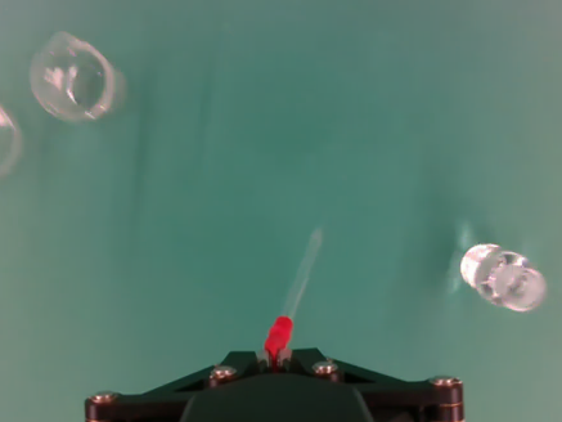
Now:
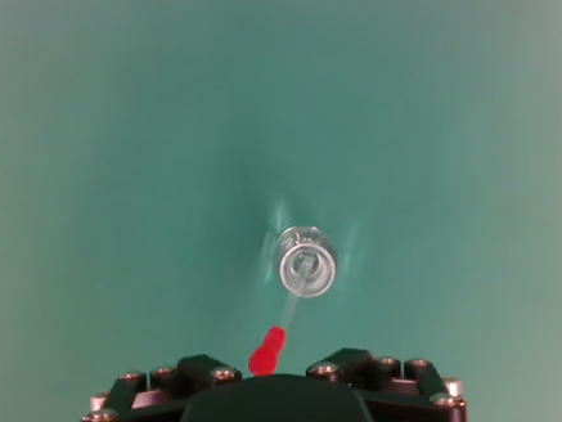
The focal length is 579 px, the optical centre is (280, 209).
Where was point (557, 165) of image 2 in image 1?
out of view
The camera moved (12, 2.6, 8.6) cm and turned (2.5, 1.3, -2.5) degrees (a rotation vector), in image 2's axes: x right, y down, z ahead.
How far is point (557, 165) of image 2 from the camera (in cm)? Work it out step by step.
Match in image 1: out of view, so can't triangulate
Depth ≈ 45.2 cm
